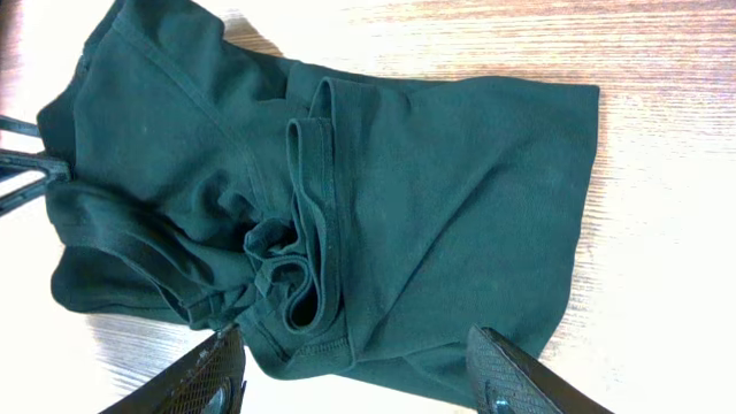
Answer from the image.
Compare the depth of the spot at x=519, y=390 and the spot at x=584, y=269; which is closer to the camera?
The spot at x=519, y=390
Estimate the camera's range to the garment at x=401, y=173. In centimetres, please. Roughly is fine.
21 cm
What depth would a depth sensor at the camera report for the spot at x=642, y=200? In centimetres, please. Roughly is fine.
20 cm
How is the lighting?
Bright, with overexposed areas
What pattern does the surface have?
Wood grain
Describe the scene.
A crumpled, partly folded dark green piece of fabric, likely a garment, lies on a pale wood-grain surface. Two dark ridged gripper fingertips show at the bottom edge, and dark prong-like parts reach in from the left.
